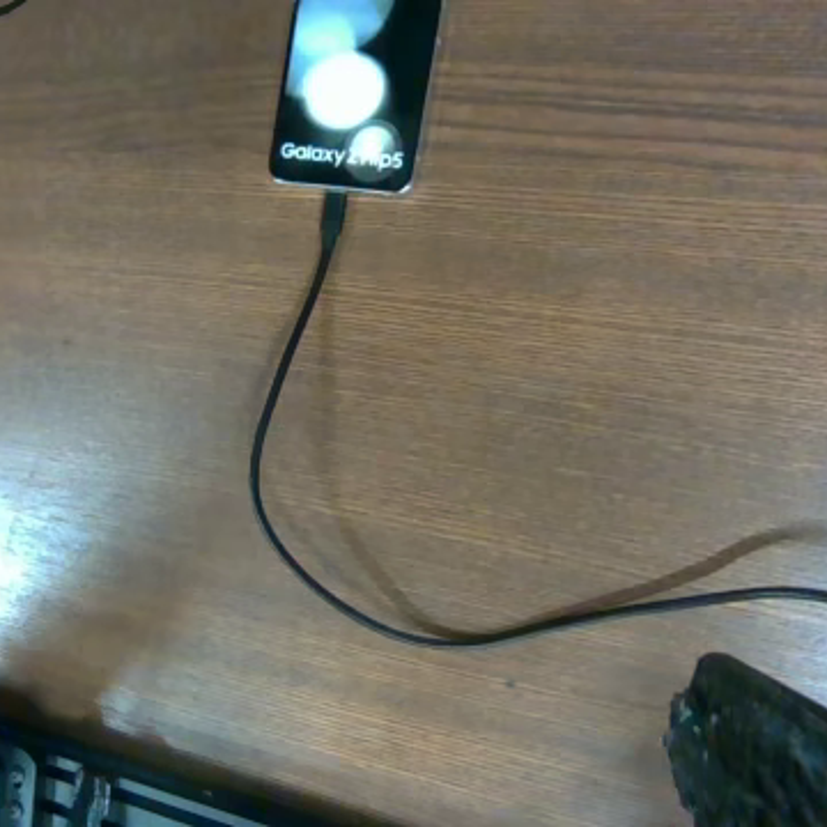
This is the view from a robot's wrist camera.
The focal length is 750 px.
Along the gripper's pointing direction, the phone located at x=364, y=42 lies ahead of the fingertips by 30.4 centimetres.
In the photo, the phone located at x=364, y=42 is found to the right of the gripper.
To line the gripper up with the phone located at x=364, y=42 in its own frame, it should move 1.2 centimetres right and 8.4 centimetres up.
